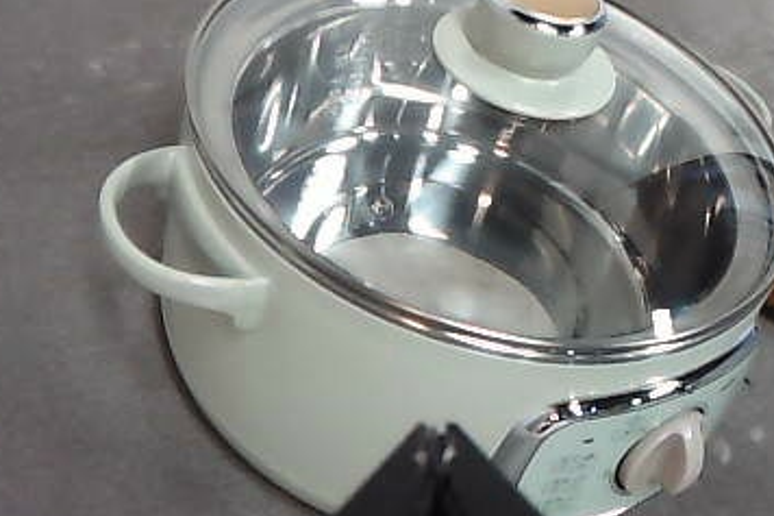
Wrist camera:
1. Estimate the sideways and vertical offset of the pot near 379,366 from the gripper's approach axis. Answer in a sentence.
The gripper should go 0.02 m to the left and 0.07 m down.
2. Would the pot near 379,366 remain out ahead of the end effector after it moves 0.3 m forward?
No
